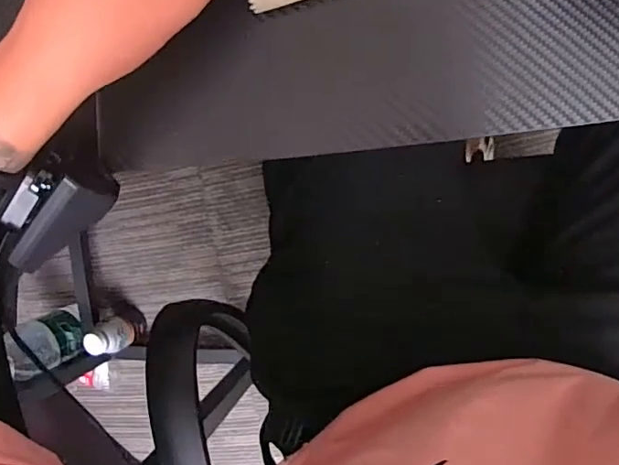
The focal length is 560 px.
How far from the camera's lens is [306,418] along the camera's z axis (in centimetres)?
52.0

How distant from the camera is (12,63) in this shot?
199 millimetres

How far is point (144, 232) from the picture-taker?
3.700 feet

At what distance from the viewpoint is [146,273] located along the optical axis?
44.69 inches

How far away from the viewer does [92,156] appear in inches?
10.74

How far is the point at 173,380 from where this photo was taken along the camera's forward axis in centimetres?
45.2
